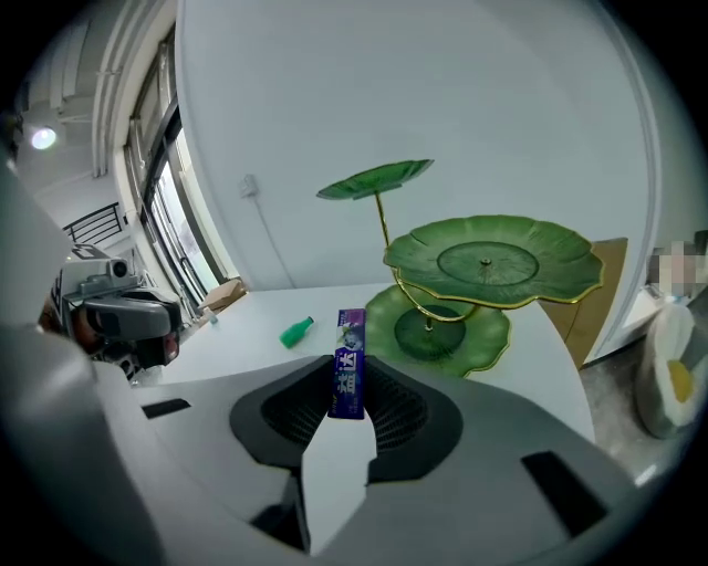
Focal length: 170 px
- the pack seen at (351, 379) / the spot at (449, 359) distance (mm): 185
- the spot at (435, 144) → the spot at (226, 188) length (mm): 931
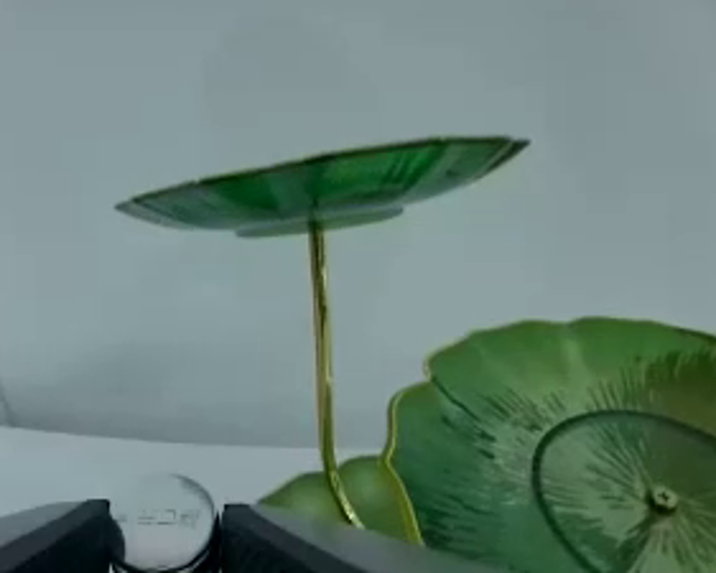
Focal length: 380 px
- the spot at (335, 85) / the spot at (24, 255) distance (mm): 506
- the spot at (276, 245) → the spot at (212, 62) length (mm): 245
